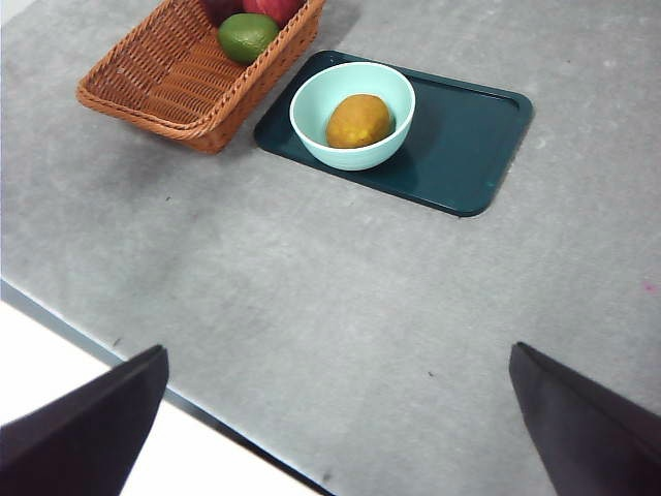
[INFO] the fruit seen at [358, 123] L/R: right
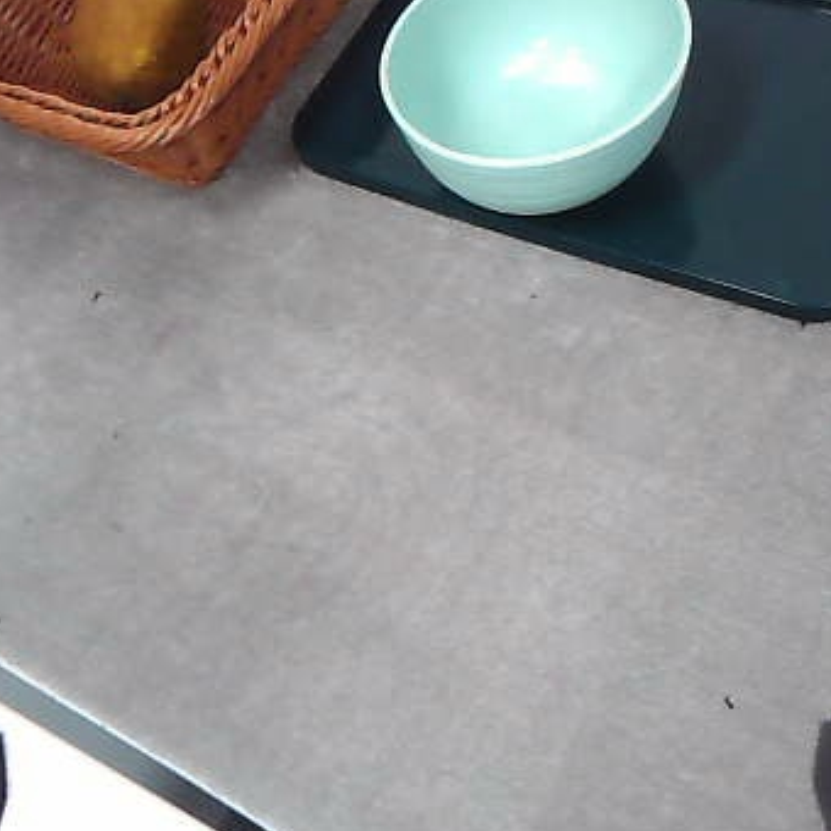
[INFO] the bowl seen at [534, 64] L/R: right
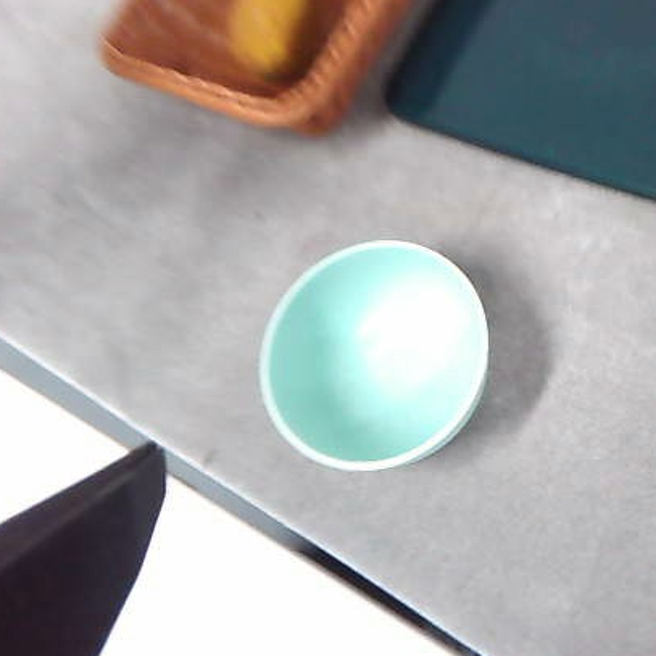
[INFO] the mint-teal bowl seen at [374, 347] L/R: left
